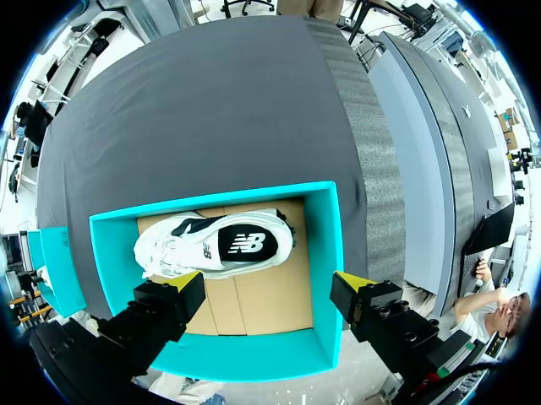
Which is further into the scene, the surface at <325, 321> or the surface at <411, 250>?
surface at <411, 250>
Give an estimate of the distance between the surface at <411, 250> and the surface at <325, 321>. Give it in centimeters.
66.4
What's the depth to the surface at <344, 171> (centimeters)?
33.4
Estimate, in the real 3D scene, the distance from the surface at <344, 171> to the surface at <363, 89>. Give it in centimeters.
25.5
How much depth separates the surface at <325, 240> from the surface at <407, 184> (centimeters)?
37.9
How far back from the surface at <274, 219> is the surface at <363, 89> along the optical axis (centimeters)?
11.6
